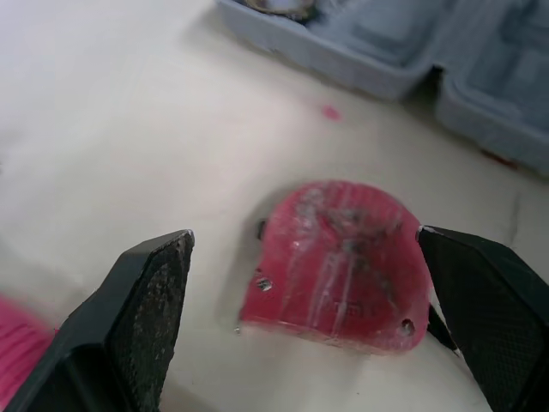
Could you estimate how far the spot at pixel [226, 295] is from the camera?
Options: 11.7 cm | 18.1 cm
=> 11.7 cm
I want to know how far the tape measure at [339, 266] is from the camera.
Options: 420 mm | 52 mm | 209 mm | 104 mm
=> 104 mm
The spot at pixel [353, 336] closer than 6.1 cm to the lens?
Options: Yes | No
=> No
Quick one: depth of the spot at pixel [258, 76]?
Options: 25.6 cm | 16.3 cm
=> 16.3 cm
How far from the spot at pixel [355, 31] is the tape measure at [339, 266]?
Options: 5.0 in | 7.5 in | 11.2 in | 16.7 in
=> 5.0 in
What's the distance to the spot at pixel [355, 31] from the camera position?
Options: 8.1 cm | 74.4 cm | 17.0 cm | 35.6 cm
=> 17.0 cm
